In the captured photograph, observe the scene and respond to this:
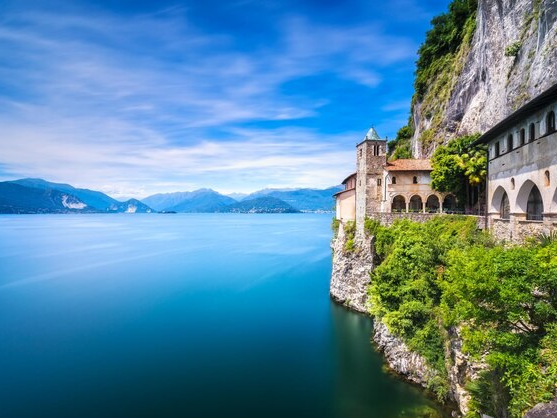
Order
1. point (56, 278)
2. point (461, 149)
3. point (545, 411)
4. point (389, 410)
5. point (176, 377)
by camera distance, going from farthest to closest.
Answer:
point (56, 278) → point (461, 149) → point (176, 377) → point (389, 410) → point (545, 411)

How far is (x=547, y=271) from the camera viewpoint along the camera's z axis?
42.7ft

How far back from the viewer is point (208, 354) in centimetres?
3146

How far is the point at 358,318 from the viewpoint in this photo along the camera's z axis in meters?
38.5

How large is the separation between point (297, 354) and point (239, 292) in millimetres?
22410

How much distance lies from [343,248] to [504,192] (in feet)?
63.4

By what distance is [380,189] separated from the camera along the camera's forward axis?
43595 mm

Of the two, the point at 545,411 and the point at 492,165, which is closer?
the point at 545,411

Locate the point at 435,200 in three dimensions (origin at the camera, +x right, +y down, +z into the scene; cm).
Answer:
(2054, -110, 4709)

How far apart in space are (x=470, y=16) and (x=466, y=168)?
29.2m

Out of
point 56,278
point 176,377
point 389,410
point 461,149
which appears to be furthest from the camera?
point 56,278

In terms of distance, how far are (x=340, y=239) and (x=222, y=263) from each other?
1405 inches

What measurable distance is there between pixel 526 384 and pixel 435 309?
1114 centimetres

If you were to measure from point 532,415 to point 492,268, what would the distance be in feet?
30.0

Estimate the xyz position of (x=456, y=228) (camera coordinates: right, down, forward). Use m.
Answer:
(14.95, 1.64, 30.18)

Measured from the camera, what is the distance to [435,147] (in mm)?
51001

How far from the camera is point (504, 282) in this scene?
1315 cm

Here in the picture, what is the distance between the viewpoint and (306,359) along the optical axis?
99.8ft

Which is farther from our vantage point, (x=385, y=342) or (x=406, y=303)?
(x=385, y=342)

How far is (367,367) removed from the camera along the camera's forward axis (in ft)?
93.4

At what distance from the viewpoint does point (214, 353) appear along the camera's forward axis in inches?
1247

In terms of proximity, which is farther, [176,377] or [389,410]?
[176,377]

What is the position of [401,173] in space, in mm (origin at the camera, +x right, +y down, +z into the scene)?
(15334, -4407, 44989)
